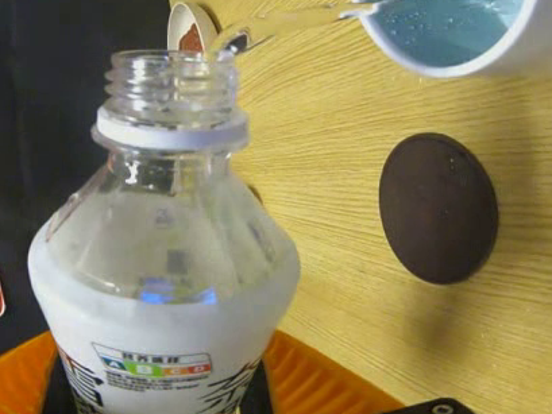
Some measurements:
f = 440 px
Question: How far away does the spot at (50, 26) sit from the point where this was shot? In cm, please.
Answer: 64.2 centimeters from the camera.

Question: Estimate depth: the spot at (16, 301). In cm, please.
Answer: Close to 65.9 centimeters.

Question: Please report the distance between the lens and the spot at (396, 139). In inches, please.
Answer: I'd estimate 12.3 inches.

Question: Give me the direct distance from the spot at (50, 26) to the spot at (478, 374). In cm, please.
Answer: They're about 82.6 centimeters apart.

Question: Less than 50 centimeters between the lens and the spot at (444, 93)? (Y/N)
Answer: Y

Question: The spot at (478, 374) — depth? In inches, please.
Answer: Around 10.8 inches.

